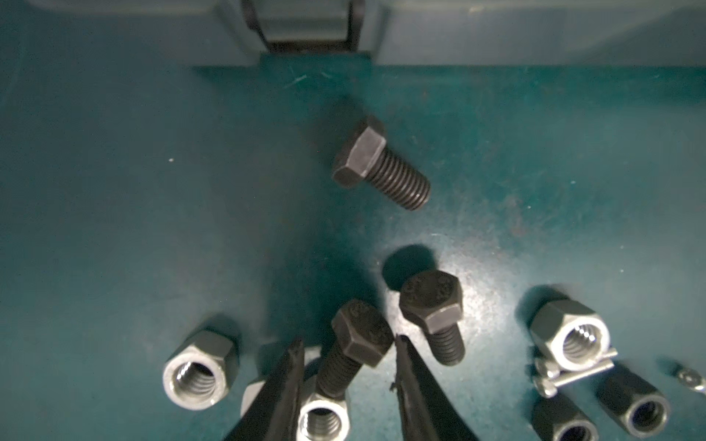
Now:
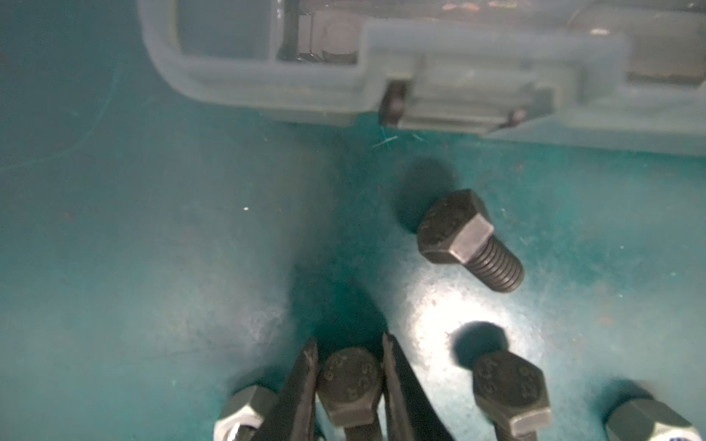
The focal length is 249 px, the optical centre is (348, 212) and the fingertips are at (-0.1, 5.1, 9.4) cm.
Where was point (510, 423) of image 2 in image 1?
[426, 322]
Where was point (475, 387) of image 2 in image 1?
[400, 302]
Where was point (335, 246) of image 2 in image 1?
[262, 188]
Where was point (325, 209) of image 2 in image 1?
[249, 153]
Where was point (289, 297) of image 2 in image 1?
[227, 242]
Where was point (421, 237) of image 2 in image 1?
[334, 164]
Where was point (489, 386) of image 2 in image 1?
[411, 297]
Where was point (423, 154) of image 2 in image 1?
[333, 90]
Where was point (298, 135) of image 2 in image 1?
[213, 84]
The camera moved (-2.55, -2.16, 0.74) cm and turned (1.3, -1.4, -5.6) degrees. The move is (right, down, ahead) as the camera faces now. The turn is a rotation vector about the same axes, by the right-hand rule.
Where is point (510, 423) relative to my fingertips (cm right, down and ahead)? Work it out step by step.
Match in image 1: (426, 322)
Lens distortion: small
With the camera's turn undone = (426, 322) rotated by (-1.3, 1.4, 5.6) degrees = (422, 337)
Parallax in x = 422 − 510 = -88 px
Pixels from centre = 422 − 348 = 74 px
Depth = (focal length × move right − pixels from centre × move ahead) ÷ parallax = (249 × (-2.55) − 74 × 0.74) ÷ (-88) = (-634.95 − 54.76) ÷ (-88) = -689.71 ÷ (-88) = 7.8 cm
Right of the camera ≈ 5.1 cm
Down from the camera ≈ 6.2 cm
From the fingertips = (right, down, depth) − fingertips = (5.1, 6.2, 7.8) − (-0.1, 5.1, 9.4) = (5.2, 1.1, -1.6) cm
Is that point where the fingertips would close? no
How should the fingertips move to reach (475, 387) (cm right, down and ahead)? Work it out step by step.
Match in image 1: (400, 302)
Lens distortion: small
With the camera's turn undone = (400, 302) rotated by (-1.3, 1.4, 5.6) degrees = (397, 314)
Parallax in x = 397 − 475 = -78 px
Pixels from centre = 397 − 348 = 49 px
Depth = (focal length × move right − pixels from centre × move ahead) ÷ parallax = (249 × (-2.55) − 49 × 0.74) ÷ (-78) = (-634.95 − 36.26) ÷ (-78) = -671.21 ÷ (-78) = 8.6 cm
Right of the camera ≈ 4.4 cm
Down from the camera ≈ 5.7 cm
From the fingertips = (right, down, depth) − fingertips = (4.4, 5.7, 8.6) − (-0.1, 5.1, 9.4) = (4.5, 0.6, -0.8) cm
Is that point where the fingertips would close? maybe
